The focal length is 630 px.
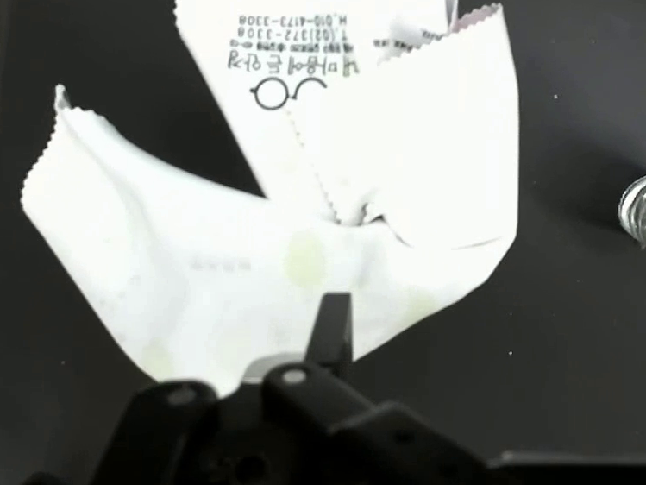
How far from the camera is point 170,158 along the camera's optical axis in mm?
428

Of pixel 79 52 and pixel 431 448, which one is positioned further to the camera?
pixel 79 52

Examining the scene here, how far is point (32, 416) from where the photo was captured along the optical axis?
482mm

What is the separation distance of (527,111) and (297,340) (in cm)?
29.4

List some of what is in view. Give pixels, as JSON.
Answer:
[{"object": "cloth", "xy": [367, 148]}]

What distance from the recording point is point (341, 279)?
0.632ft

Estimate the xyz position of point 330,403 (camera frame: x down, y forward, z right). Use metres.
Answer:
(0.027, 0.108, 0.001)

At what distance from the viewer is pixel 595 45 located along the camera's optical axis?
409 mm

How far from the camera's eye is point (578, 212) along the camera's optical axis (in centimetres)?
44.4

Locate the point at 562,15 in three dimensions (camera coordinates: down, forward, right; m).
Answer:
(-0.151, 0.403, 0.158)

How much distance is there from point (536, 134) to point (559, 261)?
99 millimetres

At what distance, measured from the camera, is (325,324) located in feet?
0.463

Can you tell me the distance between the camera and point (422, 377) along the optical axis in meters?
0.480

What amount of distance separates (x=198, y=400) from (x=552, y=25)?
0.382 metres

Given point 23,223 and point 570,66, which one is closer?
point 570,66

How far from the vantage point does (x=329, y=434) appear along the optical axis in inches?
3.76

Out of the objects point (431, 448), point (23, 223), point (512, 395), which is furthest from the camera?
point (512, 395)

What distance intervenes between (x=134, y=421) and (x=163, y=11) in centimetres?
34.7
